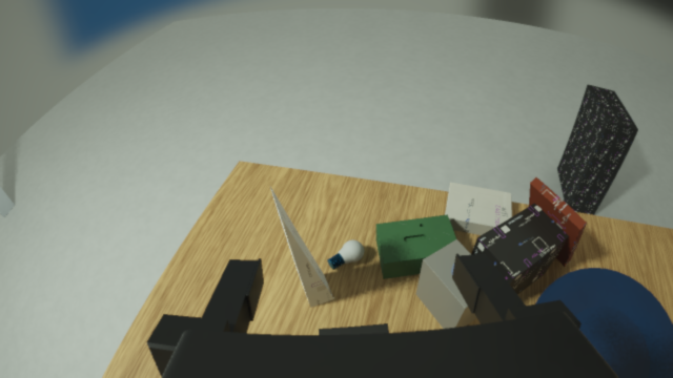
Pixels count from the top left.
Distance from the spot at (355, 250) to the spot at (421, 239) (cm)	8.4
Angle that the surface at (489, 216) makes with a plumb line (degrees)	90
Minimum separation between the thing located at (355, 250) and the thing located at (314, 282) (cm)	1.2
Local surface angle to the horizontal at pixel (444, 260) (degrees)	0
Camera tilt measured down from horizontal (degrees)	45
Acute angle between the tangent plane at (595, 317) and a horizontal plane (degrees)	0
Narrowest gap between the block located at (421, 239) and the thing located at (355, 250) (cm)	1.9
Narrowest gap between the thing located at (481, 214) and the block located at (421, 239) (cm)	0.5
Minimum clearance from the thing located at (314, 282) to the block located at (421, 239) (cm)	6.7
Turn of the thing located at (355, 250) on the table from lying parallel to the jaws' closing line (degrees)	33
